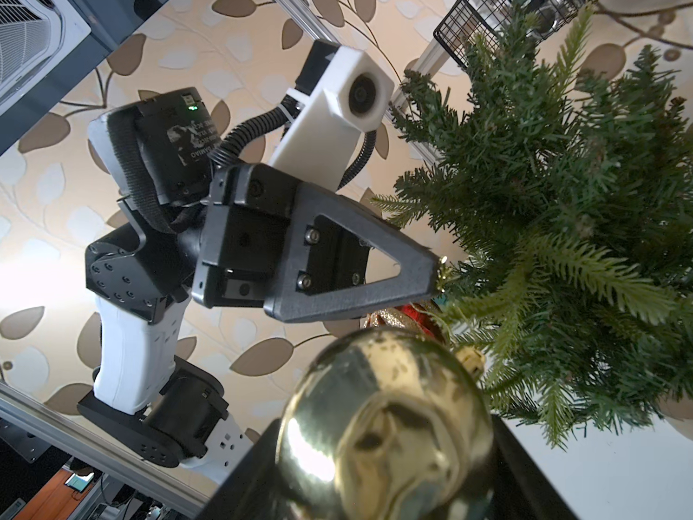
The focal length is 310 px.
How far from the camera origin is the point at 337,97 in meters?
0.191

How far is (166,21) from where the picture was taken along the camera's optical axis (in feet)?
2.517

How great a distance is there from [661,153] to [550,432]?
192 mm

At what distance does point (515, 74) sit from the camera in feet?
0.572

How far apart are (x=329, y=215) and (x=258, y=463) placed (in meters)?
0.123

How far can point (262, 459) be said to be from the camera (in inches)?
3.11

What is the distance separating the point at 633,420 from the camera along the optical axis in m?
0.154

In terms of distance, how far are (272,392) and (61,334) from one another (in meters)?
0.466

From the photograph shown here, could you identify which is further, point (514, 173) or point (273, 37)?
point (273, 37)

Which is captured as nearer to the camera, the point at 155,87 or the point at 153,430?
the point at 153,430

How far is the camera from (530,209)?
0.688 ft

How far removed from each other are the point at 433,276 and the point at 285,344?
75.2 cm

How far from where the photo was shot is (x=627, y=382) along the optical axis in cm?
15.6

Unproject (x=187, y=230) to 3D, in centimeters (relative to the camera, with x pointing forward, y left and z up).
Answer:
(24.8, 11.7, 2.1)

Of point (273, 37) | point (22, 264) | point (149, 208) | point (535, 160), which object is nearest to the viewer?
point (535, 160)

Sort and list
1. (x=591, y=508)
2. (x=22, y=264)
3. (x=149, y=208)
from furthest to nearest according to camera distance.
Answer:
(x=22, y=264), (x=591, y=508), (x=149, y=208)

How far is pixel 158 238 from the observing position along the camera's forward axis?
0.258 meters

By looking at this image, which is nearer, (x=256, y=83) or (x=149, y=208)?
(x=149, y=208)

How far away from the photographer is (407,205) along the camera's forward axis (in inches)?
9.94

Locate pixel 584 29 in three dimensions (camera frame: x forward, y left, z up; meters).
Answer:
(0.177, -0.146, 0.132)

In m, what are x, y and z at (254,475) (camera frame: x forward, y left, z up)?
(0.074, 0.021, -0.046)

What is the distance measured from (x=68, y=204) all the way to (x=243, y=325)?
0.438 m

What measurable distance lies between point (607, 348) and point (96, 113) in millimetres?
970
